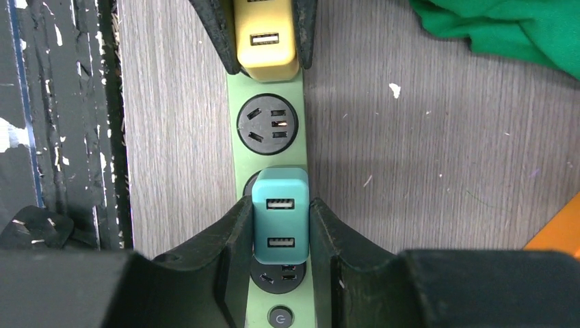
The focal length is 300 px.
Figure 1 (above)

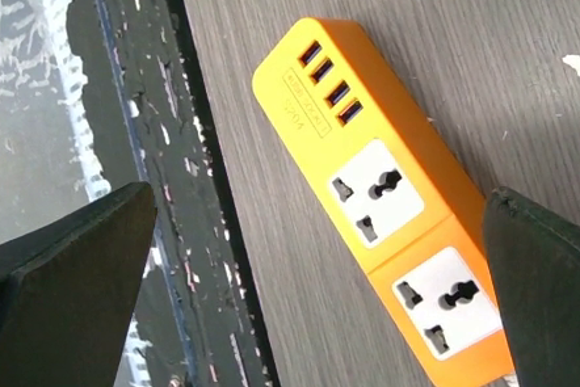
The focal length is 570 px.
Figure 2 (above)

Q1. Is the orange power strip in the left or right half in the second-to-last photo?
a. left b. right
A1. b.

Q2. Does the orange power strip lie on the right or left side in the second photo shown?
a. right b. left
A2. a.

